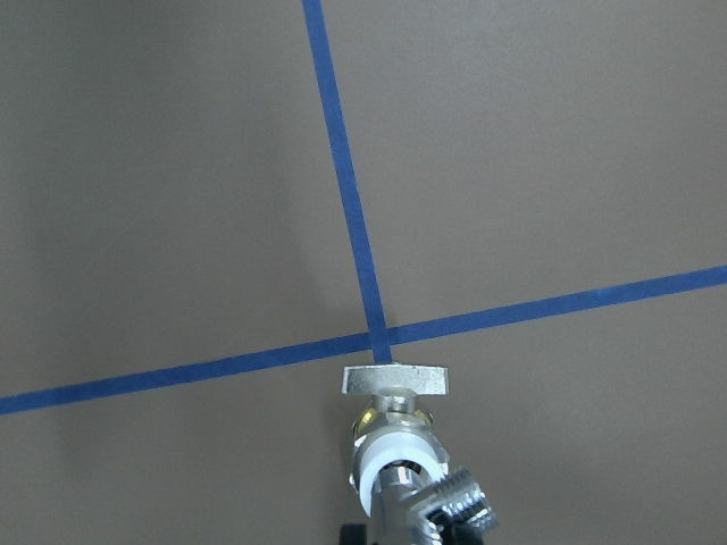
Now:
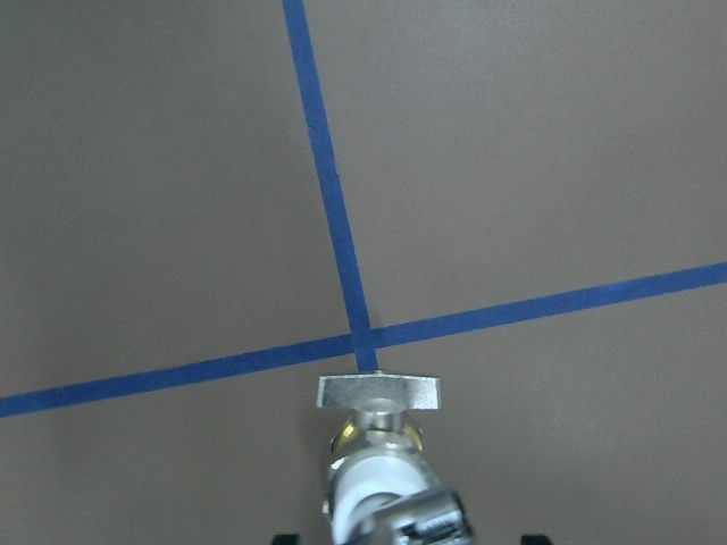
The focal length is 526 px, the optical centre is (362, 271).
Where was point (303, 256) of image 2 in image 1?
[327, 263]
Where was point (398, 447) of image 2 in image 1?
[413, 425]
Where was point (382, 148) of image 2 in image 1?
[396, 169]
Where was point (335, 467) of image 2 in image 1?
[358, 444]
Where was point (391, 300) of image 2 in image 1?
[404, 302]
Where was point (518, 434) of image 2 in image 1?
[517, 422]
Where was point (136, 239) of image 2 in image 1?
[182, 248]
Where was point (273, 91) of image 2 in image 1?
[301, 119]
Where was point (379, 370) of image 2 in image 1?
[395, 362]
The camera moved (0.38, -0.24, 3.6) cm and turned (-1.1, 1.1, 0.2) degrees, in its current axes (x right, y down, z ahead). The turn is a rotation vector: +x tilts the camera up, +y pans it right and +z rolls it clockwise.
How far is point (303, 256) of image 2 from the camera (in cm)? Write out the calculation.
Match in image 1: (327, 263)
Lens distortion: small
Without the rotation = (327, 263) rotated by (1.1, -1.1, -0.2) degrees = (317, 253)
Disparity in x = 317 − 303 = 14 px
Pixels from centre = 317 − 362 = -45 px
Depth = (focal length × move right − pixels from centre × move ahead) / disparity = (526 × 0.38 − (-45) × 3.6) / 14 = (199.88 − (-162)) / 14 = 361.88 / 14 = 25.8 cm
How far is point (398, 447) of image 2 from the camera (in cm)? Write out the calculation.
Match in image 1: (413, 425)
Lens distortion: small
Without the rotation = (413, 425) rotated by (1.1, -1.1, -0.2) degrees = (403, 414)
Disparity in y = 414 − 447 = -33 px
Pixels from centre = 414 − 271 = 143 px
Depth = (focal length × move down − pixels from centre × move ahead) / disparity = (526 × (-0.24) − 143 × 3.6) / (-33) = (-126.24 − 514.8) / (-33) = -641.04 / (-33) = 19.4 cm
